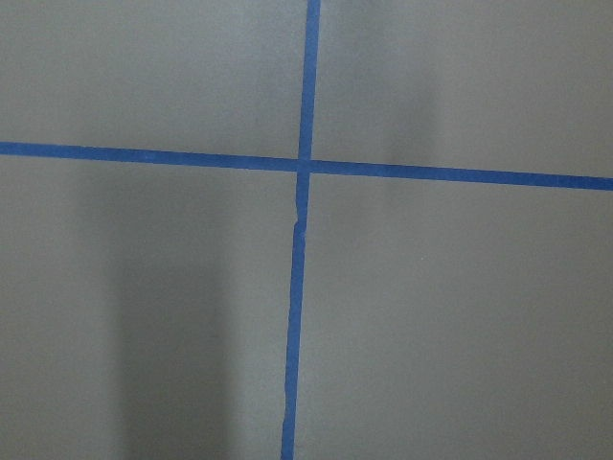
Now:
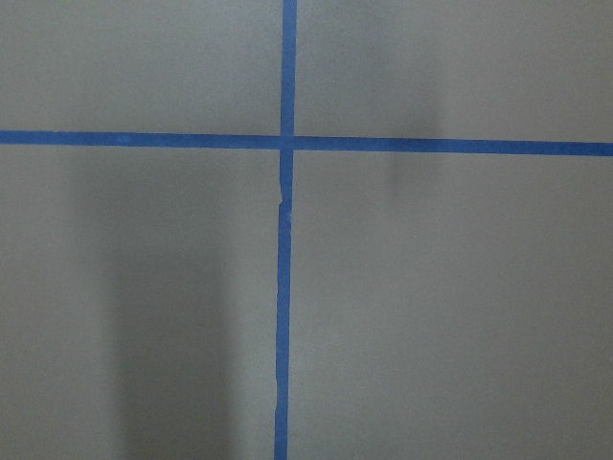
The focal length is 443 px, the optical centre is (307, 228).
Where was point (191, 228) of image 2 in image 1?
[208, 244]
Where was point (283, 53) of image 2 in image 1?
[304, 81]
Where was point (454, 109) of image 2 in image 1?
[460, 141]
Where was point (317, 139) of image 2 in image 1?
[332, 163]
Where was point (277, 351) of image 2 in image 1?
[286, 364]
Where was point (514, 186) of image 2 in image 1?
[513, 214]
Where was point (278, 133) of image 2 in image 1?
[296, 157]
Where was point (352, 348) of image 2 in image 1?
[359, 363]
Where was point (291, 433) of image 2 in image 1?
[297, 445]
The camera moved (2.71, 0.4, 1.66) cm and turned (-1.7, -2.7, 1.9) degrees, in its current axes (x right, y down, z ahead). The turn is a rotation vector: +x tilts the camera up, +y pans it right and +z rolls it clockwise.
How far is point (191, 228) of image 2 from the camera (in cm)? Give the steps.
Match in image 1: (208, 244)
Lens distortion: small
With the camera's turn undone = (208, 244) rotated by (1.7, 2.7, -1.9) degrees = (230, 234)
Disparity in x = 230 - 191 = 39 px
Pixels from centre = 230 - 307 = -77 px
Depth = (focal length · move right - pixels from centre · move ahead) / disparity = (443 · 2.71 - (-77) · 1.66) / 39 = (1200.53 - (-127.82)) / 39 = 1328.35 / 39 = 34.1 cm
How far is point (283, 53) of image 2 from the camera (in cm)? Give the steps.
Match in image 1: (304, 81)
Lens distortion: small
With the camera's turn undone = (304, 81) rotated by (1.7, 2.7, -1.9) degrees = (320, 66)
Disparity in x = 320 - 283 = 37 px
Pixels from centre = 320 - 307 = 13 px
Depth = (focal length · move right - pixels from centre · move ahead) / disparity = (443 · 2.71 - 13 · 1.66) / 37 = (1200.53 - 21.58) / 37 = 1178.95 / 37 = 31.9 cm
